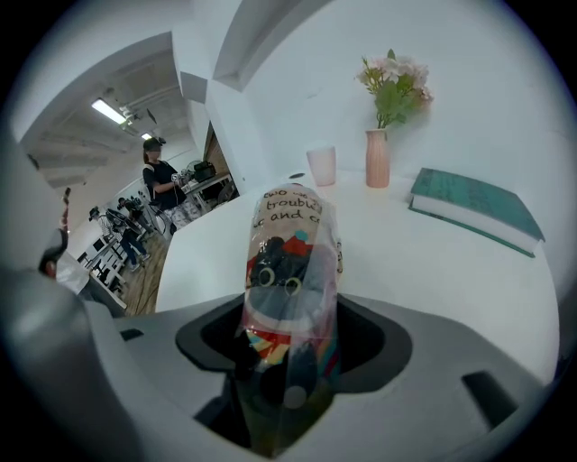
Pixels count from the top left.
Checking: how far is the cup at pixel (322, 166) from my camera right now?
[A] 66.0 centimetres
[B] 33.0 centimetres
B
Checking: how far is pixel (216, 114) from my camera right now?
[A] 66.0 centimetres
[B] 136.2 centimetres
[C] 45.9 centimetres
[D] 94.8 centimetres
A
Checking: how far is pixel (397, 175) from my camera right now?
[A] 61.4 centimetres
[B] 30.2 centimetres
B
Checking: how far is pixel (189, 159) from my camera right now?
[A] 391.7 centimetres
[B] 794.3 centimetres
A
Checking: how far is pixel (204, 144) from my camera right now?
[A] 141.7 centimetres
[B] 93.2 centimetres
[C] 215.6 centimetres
C
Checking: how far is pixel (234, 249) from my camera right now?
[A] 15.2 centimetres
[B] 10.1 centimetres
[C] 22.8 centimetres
C
